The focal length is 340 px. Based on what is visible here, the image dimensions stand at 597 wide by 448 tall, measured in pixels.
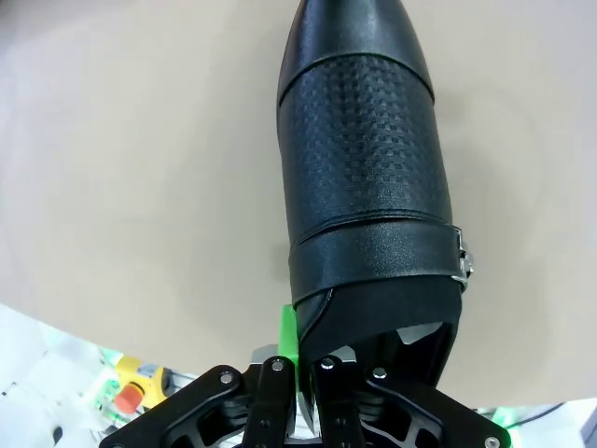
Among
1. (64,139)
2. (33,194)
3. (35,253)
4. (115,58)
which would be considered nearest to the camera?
(115,58)

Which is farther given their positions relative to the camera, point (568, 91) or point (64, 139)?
point (64, 139)

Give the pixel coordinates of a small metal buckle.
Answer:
(459,257)

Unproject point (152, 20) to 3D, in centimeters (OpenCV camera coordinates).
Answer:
(-10.7, -15.3, 19.8)

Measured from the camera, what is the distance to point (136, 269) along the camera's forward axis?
263 millimetres

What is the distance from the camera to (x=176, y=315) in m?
0.27

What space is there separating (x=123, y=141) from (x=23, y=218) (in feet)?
0.57

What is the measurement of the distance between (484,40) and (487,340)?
22.1 cm

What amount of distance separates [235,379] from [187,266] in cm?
17.2

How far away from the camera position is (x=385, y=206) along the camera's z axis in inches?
4.07

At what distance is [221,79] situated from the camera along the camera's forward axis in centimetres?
20.6

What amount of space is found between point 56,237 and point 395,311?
31.9 centimetres

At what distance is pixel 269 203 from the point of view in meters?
0.23

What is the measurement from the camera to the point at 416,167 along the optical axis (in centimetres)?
10.7

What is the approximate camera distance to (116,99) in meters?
0.22

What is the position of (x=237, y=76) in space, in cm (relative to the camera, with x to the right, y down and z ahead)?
(-4.0, -10.1, 20.4)

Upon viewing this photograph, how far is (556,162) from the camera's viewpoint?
18.4 centimetres

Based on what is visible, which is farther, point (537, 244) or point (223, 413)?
point (537, 244)
